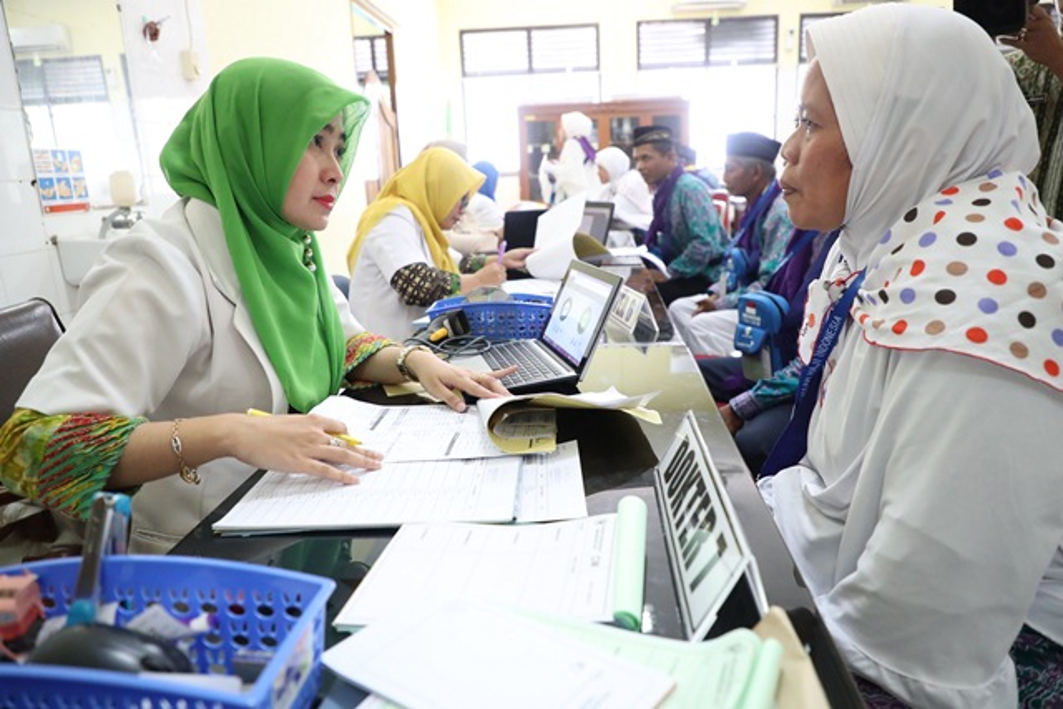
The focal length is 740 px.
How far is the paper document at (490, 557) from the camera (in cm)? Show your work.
Opposite edges: (339, 611), (643, 611)
Real span ~ 27.4 cm
Apparent span = 643 - 339 = 304 px
Distance from the camera = focal length * real span / apparent span = 740 * 27.4 / 304 = 66.7 cm
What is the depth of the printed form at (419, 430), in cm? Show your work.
Opposite edges: (312, 412), (483, 426)
Real span ~ 25.0 cm
Apparent span = sqrt((483 - 312)**2 + (426 - 412)**2) = 172 px
Distance from the camera = focal length * real span / apparent span = 740 * 25.0 / 172 = 107.6 cm
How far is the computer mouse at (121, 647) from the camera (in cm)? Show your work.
Opposite edges: (29, 655), (194, 669)
Real span ~ 9.7 cm
Apparent span = sqrt((194 - 29)**2 + (669 - 655)**2) = 166 px
Distance from the camera = focal length * real span / apparent span = 740 * 9.7 / 166 = 43.2 cm
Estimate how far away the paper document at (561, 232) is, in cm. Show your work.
Opposite edges: (578, 194), (551, 281)
Real span ~ 30.0 cm
Apparent span = sqrt((578 - 551)**2 + (281 - 194)**2) = 91 px
Distance from the camera = focal length * real span / apparent span = 740 * 30.0 / 91 = 244.0 cm
